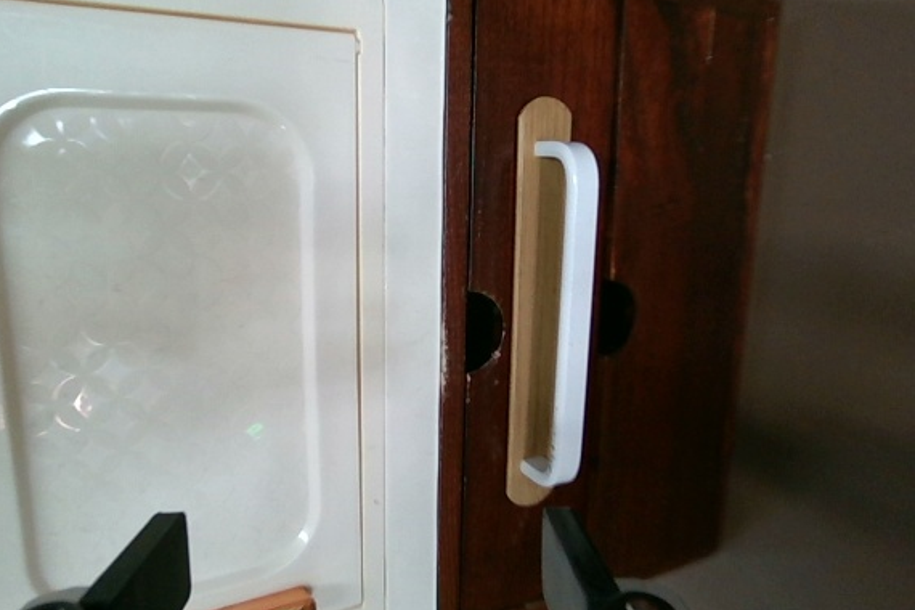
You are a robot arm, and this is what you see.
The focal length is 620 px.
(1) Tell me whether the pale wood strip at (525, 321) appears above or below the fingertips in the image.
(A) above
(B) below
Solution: A
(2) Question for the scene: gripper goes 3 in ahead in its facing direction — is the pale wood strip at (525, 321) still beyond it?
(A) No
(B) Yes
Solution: B
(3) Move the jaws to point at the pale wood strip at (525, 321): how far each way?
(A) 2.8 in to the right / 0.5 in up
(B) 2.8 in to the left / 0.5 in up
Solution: A
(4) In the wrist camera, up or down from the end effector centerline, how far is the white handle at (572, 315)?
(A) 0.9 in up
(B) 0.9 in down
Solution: A
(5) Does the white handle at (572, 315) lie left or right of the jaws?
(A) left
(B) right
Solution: B
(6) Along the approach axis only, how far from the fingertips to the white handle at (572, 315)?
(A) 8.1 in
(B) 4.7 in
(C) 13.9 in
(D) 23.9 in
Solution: B
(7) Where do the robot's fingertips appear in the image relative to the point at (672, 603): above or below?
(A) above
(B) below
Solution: A
